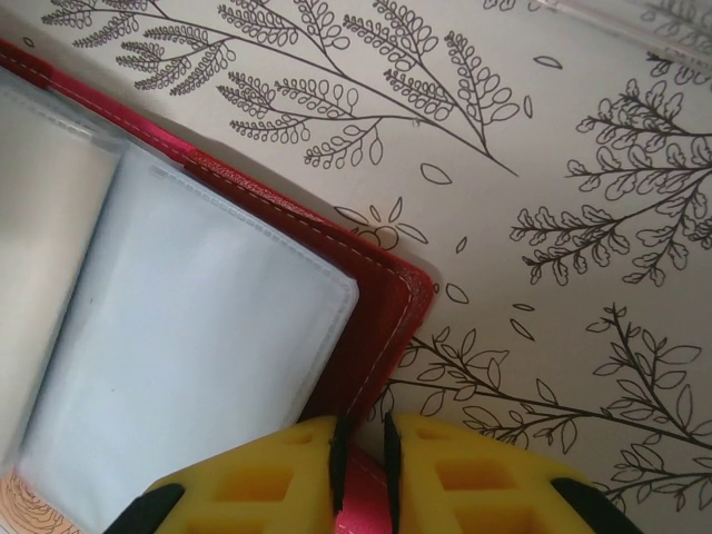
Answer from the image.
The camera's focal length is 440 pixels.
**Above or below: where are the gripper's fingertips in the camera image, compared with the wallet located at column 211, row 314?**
below

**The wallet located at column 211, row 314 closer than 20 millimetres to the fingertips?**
no

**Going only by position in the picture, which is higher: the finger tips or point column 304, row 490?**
the finger tips

